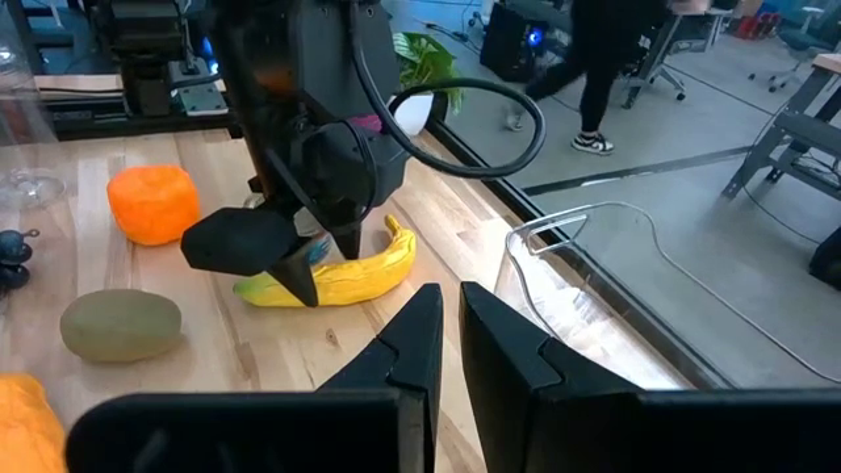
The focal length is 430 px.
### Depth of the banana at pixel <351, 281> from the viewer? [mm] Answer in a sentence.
It's roughly 371 millimetres from the lens.

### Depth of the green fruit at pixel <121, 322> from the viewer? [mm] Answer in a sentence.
It's roughly 286 millimetres from the lens.

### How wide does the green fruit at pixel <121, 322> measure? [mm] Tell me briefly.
About 49 millimetres, judging by the image.

